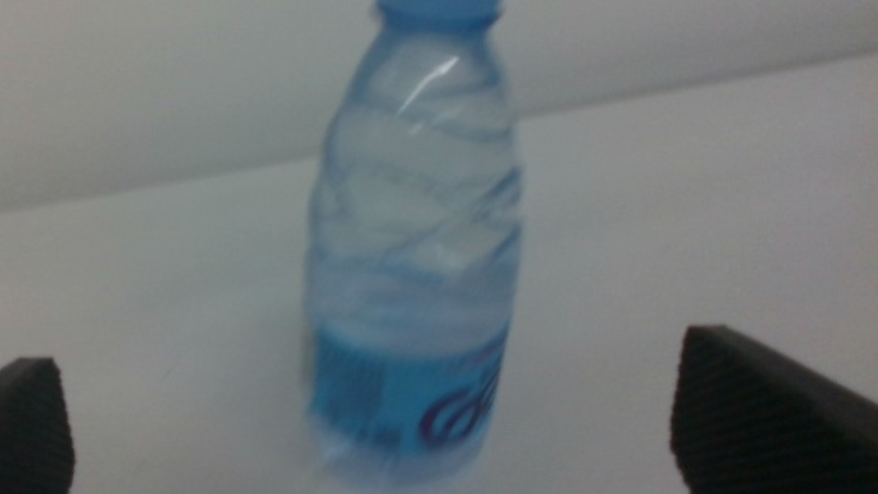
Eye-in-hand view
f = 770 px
[request] How much do the fingers need to go left or right to get in line with the bottle? Reply in plain English.
[reply] Probably 16 mm to the right.
[request] Robot, how far forward along the tool axis is the bottle from your fingertips? Reply in plain English.
[reply] Something like 94 mm.
